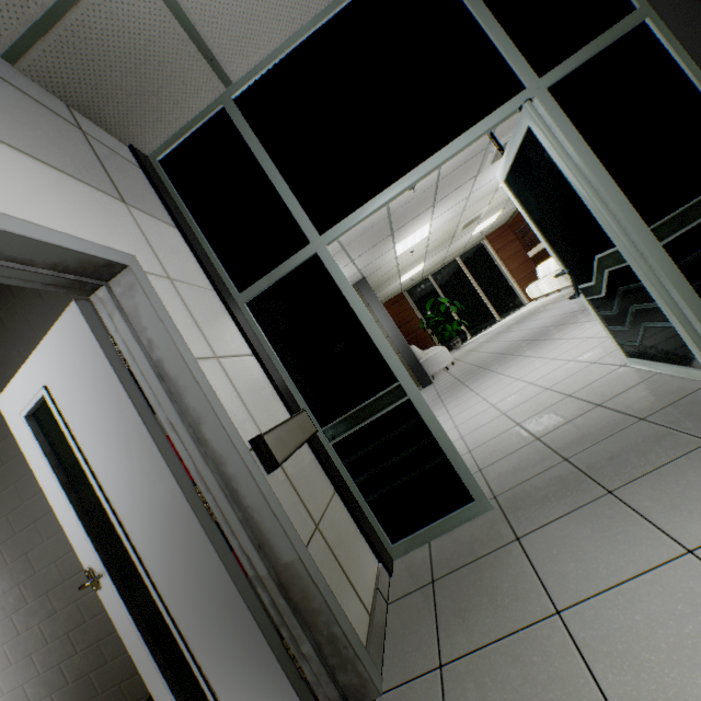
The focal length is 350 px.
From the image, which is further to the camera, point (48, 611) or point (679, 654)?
point (48, 611)

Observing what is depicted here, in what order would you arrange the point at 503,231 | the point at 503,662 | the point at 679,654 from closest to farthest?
1. the point at 679,654
2. the point at 503,662
3. the point at 503,231

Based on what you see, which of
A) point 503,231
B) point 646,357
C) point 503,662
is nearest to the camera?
point 503,662

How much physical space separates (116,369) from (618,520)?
89.9 inches

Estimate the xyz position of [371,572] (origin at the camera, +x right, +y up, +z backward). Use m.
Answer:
(0.12, -1.26, -2.00)

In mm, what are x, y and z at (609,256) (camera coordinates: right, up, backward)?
(1644, 594, -2225)

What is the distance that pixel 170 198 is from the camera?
2451 mm

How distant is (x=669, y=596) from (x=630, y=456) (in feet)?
2.98

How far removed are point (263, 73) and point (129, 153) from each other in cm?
106

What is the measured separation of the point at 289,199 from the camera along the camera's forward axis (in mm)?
2363

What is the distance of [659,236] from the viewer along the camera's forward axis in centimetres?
201

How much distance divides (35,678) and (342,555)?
2.91 m

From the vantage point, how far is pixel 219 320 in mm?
2119

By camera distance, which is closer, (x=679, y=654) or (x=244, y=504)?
(x=679, y=654)

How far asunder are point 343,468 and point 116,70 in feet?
8.82

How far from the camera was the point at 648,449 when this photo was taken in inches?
72.3

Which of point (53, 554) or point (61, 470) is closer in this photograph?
point (61, 470)

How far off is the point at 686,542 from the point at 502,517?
88 cm

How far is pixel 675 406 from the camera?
6.72 feet

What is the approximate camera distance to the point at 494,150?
20.3ft

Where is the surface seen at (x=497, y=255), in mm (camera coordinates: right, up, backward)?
(6098, 3922, -14508)

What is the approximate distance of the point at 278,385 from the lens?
2.27m

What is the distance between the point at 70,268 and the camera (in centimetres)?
139
